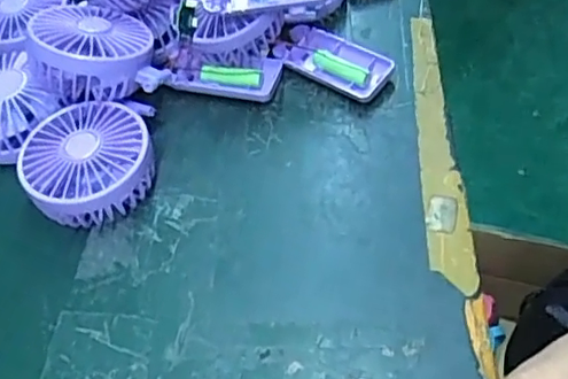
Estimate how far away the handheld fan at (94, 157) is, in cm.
45.1
